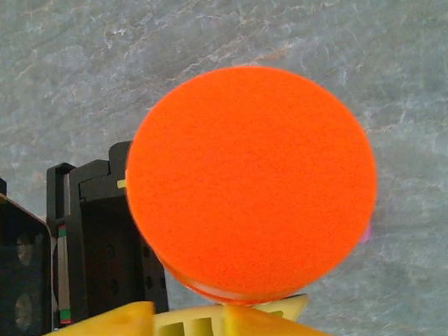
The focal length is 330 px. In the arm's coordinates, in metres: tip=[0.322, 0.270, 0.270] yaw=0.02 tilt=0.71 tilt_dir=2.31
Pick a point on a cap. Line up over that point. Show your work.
Cap: pixel (249, 179)
Spot straight below the gripper: (323, 244)
Gap right in the picture ≈ 0.026 m, after correcting for the viewing angle (in raw pixels, the point is left of the landing spot)
Gap up in the picture ≈ 0.035 m
Picture right, in the arm's axes = (cos(yaw), sin(yaw)) = (cos(0.02), sin(0.02)) = (1.000, 0.020)
Picture up, in the arm's axes = (-sin(yaw), cos(yaw)) = (-0.020, 1.000)
Move = gap right · picture right + gap up · picture up = 0.026 · (1.000, 0.020) + 0.035 · (-0.020, 1.000) = (0.025, 0.036) m
New position = tip + move = (0.322, 0.270) + (0.025, 0.036) = (0.347, 0.306) m
Length of the move = √(0.025² + 0.036²) = 0.044 m
Lined up before moving (within 0.02 m)? 0.044 ≥ 0.02, so no
